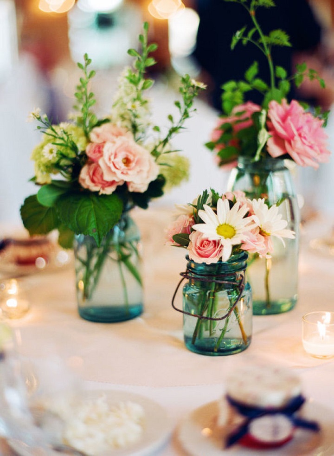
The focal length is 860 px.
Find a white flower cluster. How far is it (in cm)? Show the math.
Position in the image: (131, 107)
Endpoints: (121, 73), (140, 137)
Size in pixels = √((140 − 121)² + (137 − 73)²) = 67 px
True size ≈ 8.0 cm
Distance from the camera = focal length × true size / size in pixels = 860 × 8.0 / 67 = 102.7 cm
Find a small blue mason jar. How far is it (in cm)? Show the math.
Position in the image: (110, 273)
Endpoints: (104, 322), (124, 212)
Size in pixels = √((124 − 104)² + (322 − 212)²) = 112 px
True size ≈ 13.7 cm
Distance from the camera = focal length × true size / size in pixels = 860 × 13.7 / 112 = 105.2 cm
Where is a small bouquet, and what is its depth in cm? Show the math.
Position in the image: (106, 171)
Endpoints: (79, 298), (146, 22)
Size in pixels = √((146 − 79)² + (298 − 22)²) = 284 px
True size ≈ 33.6 cm
Distance from the camera = focal length × true size / size in pixels = 860 × 33.6 / 284 = 101.7 cm
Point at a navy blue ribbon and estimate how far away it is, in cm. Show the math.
Position in the image: (264, 412)
Endpoints: (227, 437), (317, 423)
Size in pixels = √((317 − 227)² + (437 − 423)²) = 91 px
True size ≈ 8.1 cm
Distance from the camera = focal length × true size / size in pixels = 860 × 8.1 / 91 = 76.5 cm
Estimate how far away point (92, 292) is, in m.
1.068
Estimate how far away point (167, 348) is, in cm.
99.5
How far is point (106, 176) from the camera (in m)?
0.987
